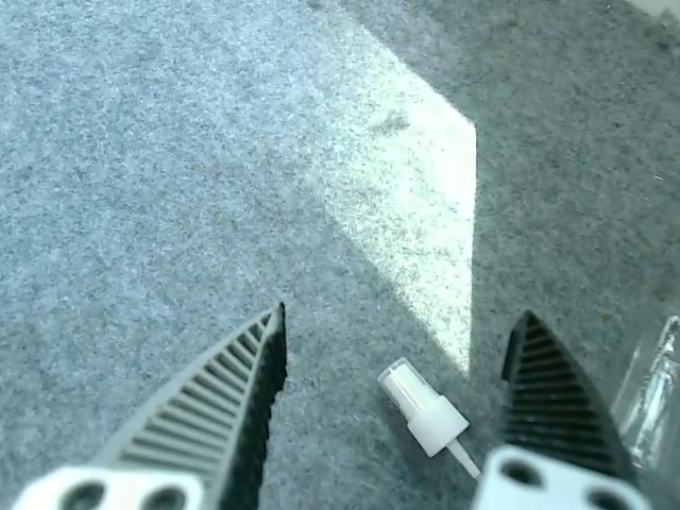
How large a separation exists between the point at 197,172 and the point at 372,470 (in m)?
0.163

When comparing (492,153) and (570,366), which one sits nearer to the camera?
(570,366)

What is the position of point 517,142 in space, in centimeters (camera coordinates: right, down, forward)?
(10.0, -6.4, 26.8)

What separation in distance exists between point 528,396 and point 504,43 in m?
0.271

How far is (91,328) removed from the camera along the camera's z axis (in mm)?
210

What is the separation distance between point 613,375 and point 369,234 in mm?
130

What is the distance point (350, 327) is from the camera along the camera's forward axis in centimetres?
21.8

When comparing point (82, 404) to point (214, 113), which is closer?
point (82, 404)

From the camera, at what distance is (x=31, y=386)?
0.199 meters

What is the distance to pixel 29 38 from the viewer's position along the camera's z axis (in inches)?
10.72

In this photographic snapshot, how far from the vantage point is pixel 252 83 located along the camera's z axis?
0.271 m

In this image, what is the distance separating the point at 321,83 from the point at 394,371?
168 millimetres

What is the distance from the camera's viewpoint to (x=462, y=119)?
0.892ft

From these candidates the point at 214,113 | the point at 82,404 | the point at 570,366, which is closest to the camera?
the point at 570,366

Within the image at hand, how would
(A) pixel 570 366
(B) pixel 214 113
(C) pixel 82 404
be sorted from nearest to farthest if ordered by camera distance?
(A) pixel 570 366 < (C) pixel 82 404 < (B) pixel 214 113

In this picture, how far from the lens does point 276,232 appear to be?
0.235 metres

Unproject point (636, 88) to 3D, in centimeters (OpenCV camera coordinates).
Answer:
(18.3, -10.4, 29.4)

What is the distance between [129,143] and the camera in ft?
0.816

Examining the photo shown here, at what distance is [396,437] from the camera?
201 mm

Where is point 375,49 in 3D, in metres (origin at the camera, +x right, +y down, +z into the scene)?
(0.022, -0.125, 0.288)

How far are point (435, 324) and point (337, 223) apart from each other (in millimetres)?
68

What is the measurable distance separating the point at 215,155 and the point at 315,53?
0.091 m
